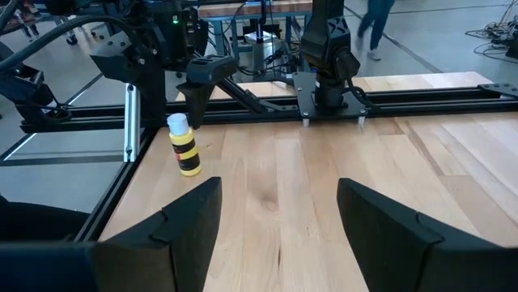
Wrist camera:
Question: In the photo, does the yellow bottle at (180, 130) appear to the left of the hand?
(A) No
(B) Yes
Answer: B

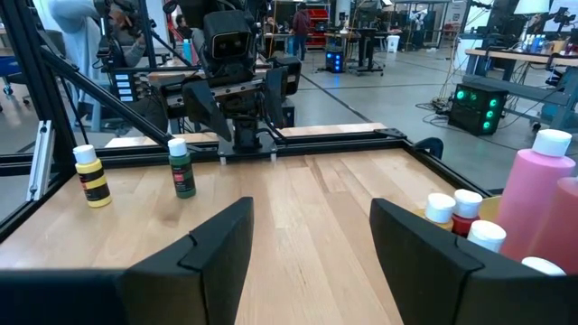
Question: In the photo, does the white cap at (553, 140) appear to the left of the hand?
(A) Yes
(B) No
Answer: B

